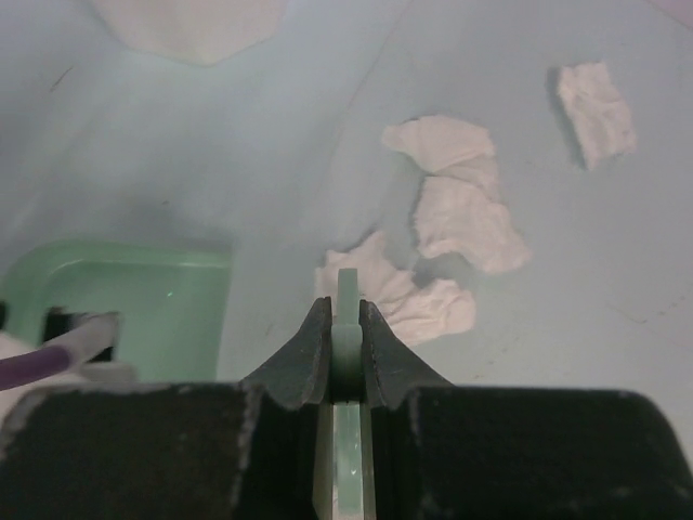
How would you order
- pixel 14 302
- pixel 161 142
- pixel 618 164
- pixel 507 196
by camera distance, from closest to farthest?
1. pixel 14 302
2. pixel 161 142
3. pixel 507 196
4. pixel 618 164

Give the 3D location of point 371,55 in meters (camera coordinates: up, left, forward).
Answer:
(0.174, -0.017, 0.354)

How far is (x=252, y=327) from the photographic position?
11.53 inches

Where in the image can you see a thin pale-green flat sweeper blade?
(347, 287)

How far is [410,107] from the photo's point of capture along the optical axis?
34.9cm

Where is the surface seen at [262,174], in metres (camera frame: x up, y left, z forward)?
(0.066, 0.066, 0.316)

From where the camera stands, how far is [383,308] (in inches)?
11.82

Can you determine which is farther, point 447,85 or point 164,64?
point 447,85

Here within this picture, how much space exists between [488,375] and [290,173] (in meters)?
0.211

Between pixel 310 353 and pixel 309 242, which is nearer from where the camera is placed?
pixel 310 353

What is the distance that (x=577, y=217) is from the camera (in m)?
0.354

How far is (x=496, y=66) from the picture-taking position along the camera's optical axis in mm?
372

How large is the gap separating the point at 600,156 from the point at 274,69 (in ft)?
0.938

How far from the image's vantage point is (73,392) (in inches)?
1.39

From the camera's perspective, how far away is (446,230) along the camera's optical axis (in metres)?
0.324

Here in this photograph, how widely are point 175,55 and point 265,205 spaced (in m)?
0.133

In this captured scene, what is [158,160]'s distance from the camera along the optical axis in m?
0.306

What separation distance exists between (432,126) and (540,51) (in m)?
0.142
